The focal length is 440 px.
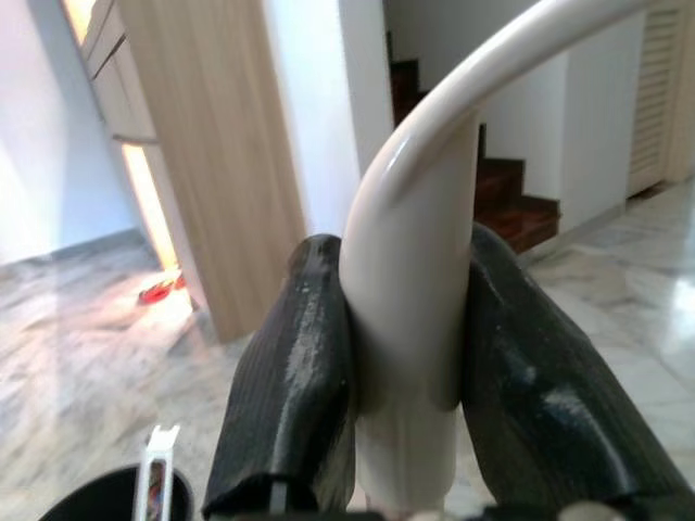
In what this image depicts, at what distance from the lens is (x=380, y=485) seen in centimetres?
8.8

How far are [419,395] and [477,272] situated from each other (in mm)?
23

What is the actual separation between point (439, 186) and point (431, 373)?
31 millimetres

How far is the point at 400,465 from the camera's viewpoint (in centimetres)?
8.4

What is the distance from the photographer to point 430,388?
0.240ft

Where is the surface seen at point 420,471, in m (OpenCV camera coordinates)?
(0.014, 0.043, 0.085)

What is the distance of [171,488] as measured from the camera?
2.484 feet

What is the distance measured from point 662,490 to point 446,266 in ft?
0.162

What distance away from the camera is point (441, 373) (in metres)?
0.072

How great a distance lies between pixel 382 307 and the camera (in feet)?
0.221

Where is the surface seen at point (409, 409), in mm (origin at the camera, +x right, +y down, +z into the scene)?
(11, 27, 75)

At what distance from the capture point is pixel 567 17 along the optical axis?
75 millimetres

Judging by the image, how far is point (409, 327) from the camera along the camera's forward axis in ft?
0.222

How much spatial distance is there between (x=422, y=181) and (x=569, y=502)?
6.0 centimetres

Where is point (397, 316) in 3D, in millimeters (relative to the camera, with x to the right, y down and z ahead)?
(8, 10, 67)

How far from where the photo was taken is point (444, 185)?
63 millimetres

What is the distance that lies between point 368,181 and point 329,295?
0.018m
